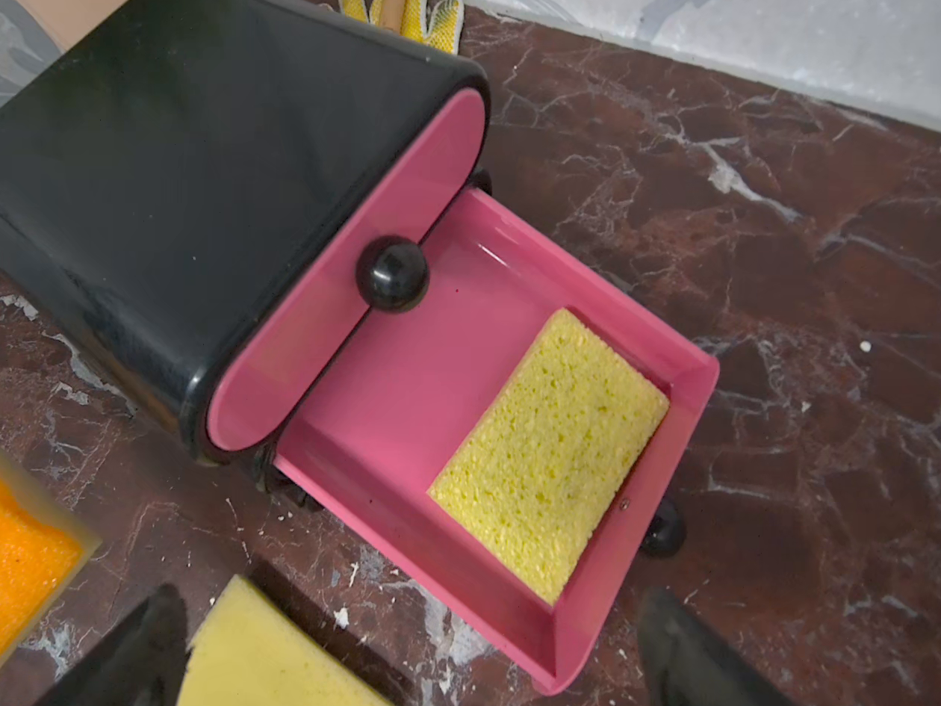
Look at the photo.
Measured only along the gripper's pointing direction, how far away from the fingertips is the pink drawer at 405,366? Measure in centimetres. approximately 17.7 centimetres
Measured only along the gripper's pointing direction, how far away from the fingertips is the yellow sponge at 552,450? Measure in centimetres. approximately 14.4 centimetres
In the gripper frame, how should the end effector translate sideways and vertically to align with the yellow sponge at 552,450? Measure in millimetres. right: 74 millimetres and down: 85 millimetres
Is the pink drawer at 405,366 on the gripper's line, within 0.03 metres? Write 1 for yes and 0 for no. 0
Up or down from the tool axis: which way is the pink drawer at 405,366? down
